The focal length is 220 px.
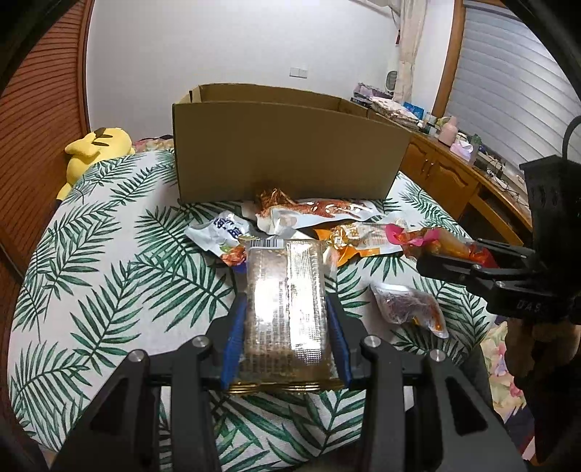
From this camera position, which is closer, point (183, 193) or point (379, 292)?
point (379, 292)

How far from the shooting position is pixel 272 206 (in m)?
0.234

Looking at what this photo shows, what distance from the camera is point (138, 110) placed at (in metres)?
1.327

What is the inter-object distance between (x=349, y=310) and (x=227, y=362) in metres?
0.133

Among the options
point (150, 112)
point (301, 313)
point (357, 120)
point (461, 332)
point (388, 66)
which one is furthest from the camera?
point (388, 66)

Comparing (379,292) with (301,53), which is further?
(301,53)

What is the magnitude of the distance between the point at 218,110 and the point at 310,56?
80.00 inches

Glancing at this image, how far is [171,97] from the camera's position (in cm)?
138.8

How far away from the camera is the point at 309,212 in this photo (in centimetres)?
24.3

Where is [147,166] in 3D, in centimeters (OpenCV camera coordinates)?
(-23.7, -12.6, 30.6)

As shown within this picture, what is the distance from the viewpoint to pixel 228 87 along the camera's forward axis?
13.32 inches

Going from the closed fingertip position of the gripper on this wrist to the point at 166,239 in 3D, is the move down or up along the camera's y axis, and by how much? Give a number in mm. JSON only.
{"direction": "up", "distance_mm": 36}

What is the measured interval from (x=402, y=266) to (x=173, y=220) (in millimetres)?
264

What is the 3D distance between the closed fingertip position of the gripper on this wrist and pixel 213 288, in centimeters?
7.7

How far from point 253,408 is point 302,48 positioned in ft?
7.310

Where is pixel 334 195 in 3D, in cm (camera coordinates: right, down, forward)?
(6.3, -6.4, 30.4)

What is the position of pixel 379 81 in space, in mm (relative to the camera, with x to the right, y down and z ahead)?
(960, -1711, 1794)

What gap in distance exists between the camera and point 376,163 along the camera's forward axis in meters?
0.279

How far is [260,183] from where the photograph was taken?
25.9 cm

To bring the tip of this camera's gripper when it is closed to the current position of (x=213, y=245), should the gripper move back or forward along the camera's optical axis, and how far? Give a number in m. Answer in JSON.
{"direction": "forward", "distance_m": 0.060}

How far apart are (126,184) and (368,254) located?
1.141 ft

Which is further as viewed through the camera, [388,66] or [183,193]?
[388,66]

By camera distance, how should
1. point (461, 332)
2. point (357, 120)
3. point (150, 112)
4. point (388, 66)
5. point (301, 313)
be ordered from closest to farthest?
point (301, 313) < point (461, 332) < point (357, 120) < point (150, 112) < point (388, 66)

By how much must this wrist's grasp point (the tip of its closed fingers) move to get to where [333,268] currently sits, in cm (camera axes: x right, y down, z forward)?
(4.0, -1.0, 7.0)

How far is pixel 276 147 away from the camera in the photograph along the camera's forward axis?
22.9 centimetres

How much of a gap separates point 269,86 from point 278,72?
1.673 meters

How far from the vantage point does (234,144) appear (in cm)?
21.3
